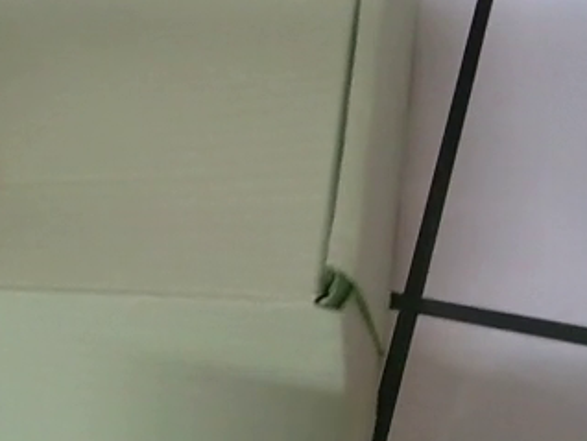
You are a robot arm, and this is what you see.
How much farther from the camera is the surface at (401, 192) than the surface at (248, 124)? 2.8 centimeters.
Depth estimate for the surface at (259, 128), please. 14.1 centimeters.
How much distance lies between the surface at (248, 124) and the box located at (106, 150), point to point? 3.1 centimeters.
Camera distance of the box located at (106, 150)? 14.9 centimeters.
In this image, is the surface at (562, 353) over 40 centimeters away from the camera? No.
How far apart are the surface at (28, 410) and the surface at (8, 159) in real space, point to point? 5.5 centimeters.
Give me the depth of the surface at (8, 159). 15.5 centimeters.
